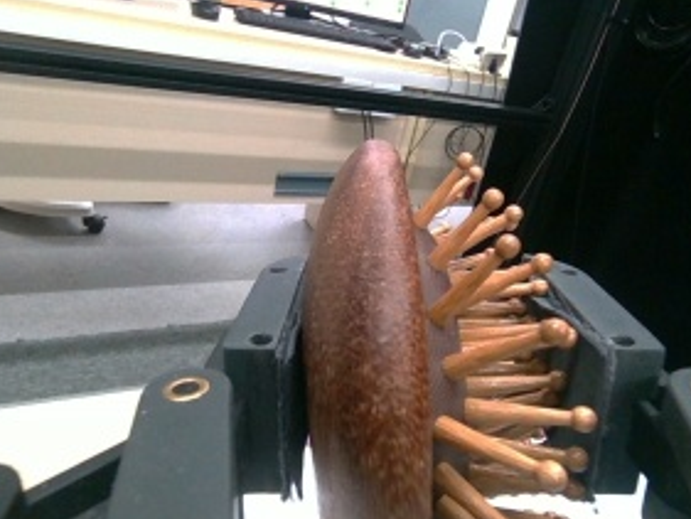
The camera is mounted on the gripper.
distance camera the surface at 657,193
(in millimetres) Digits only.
1246
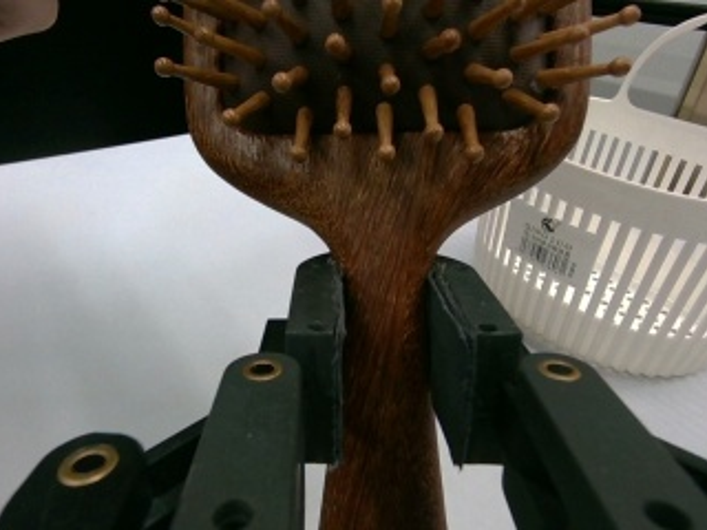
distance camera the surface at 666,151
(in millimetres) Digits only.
282
